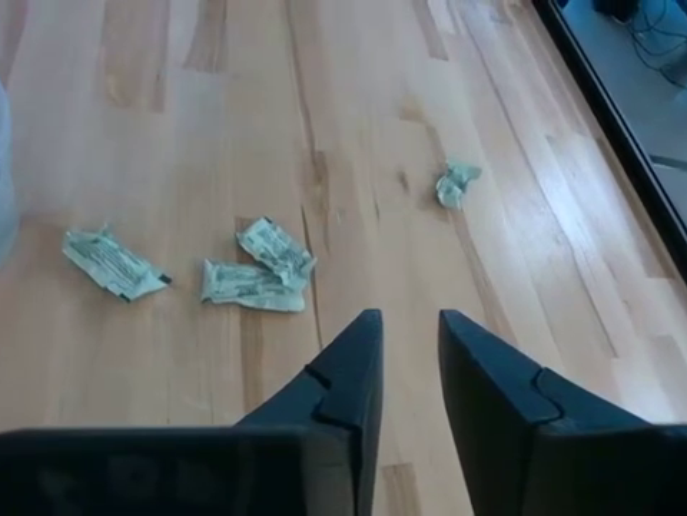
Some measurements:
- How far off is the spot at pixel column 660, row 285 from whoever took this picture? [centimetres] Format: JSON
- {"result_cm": 39.6}
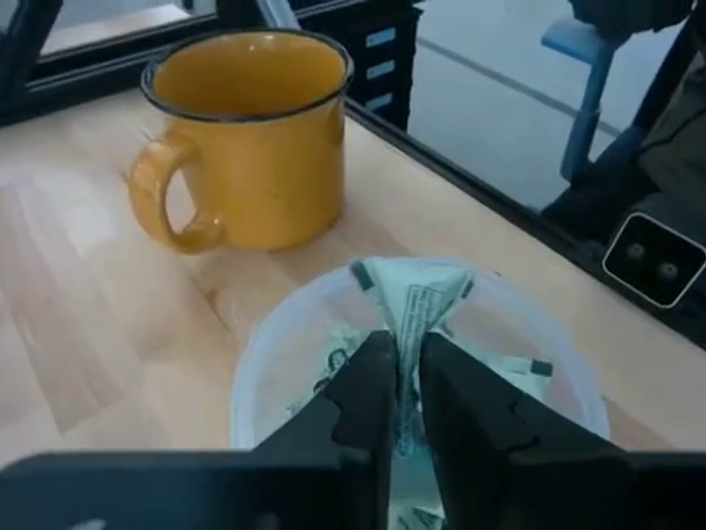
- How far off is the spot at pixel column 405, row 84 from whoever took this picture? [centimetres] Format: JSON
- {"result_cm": 63.3}
